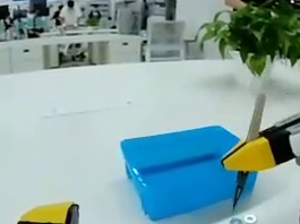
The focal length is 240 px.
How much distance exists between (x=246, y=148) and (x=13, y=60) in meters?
2.68

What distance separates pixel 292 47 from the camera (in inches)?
25.87

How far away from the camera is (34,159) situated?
371 millimetres

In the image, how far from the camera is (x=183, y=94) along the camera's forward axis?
72.2cm

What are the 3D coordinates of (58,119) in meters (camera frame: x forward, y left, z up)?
(0.533, 0.216, -0.020)

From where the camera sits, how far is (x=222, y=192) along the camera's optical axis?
28.0 cm

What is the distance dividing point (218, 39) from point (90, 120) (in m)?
0.52

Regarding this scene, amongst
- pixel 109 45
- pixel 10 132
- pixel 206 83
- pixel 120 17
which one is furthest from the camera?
pixel 120 17

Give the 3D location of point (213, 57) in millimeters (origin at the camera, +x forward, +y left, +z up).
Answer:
(2731, -751, 656)

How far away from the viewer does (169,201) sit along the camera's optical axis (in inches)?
10.02

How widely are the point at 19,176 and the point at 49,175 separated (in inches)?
1.99

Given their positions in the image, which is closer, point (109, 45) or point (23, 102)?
point (23, 102)

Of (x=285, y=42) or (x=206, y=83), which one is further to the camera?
(x=206, y=83)

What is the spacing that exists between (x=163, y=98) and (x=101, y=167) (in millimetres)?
365

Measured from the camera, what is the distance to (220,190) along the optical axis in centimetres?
27.6

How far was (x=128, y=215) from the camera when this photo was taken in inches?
10.65

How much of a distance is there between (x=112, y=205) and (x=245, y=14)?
2.187ft

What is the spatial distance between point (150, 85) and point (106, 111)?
0.27 meters

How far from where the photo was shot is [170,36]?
117.60 inches

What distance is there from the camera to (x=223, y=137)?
1.212ft

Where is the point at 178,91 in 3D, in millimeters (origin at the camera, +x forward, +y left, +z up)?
(751, -89, 66)

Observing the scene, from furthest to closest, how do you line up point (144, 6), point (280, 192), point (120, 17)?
point (144, 6) > point (120, 17) > point (280, 192)

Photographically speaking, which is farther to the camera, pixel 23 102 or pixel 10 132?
pixel 23 102
